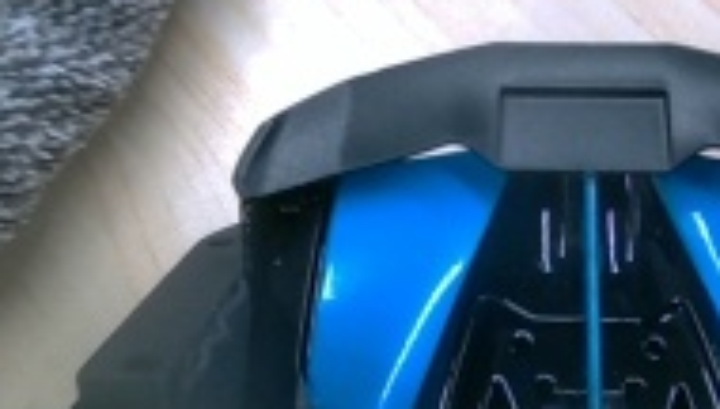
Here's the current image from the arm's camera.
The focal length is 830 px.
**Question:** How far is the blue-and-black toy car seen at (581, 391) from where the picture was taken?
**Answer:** 6.4 centimeters

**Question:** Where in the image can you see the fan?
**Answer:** Not in view

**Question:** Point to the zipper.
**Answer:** Not in view

